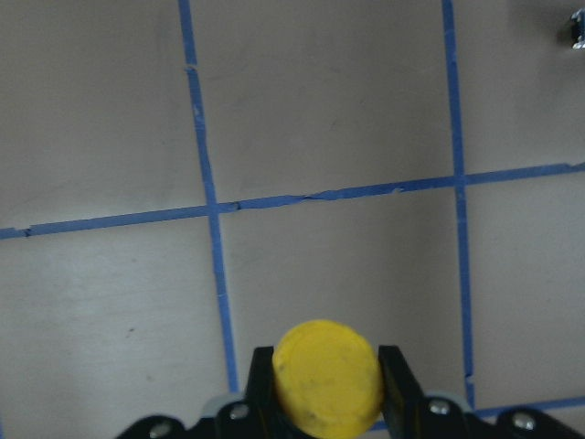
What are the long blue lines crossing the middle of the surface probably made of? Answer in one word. Tape
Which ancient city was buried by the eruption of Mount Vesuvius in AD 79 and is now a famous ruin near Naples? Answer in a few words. Pompeii
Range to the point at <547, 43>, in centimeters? 39.2
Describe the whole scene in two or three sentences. A dark gripper at the bottom of the view is holding a round yellow object. Below it is a plain greyish surface marked with a grid of blue lines. Part of a small dark object shows near the upper right edge.
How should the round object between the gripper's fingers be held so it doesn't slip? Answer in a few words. Firmly, with even pressure from both sides
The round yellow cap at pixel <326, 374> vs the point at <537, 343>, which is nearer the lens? round yellow cap at pixel <326, 374>
